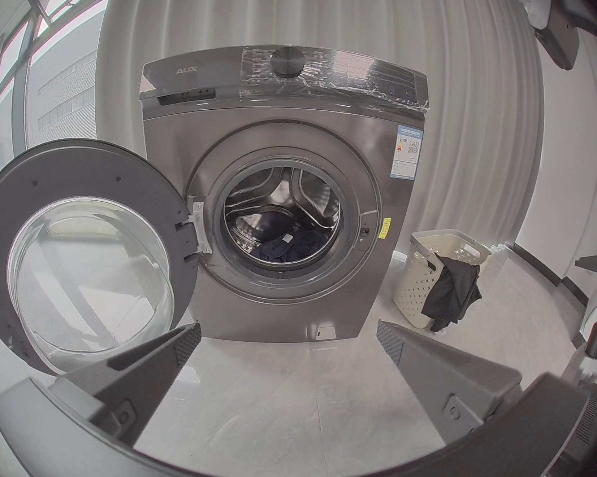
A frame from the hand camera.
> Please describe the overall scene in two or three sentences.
A dark grey front-loading washing machine stands on a shiny pale floor with its door swung open and some dark clothing inside. To its right is a light-coloured laundry basket with a black cloth hanging over the side. Pale curtains hang behind the machine, and a window is at the left.
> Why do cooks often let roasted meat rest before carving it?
Resting helps the meat hold on to its juices when it is cut.
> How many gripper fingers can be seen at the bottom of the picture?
Two gripper fingers.
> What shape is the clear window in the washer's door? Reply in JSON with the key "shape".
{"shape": "round"}
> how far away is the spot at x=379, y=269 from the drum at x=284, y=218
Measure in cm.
39.1 centimetres
